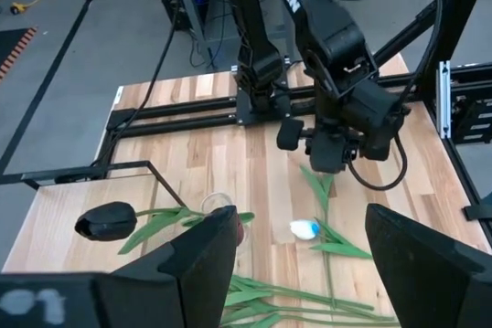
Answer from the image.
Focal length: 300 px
> Someone sharing the camera's viewpoint is told to glance toward the leaf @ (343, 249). With 12 o'clock straight ahead, should they glance nearer 3 o'clock or 9 o'clock?
3 o'clock
> To set a sponge in the same half of the image as the leaf, should the robot put it in the left or right half?
right
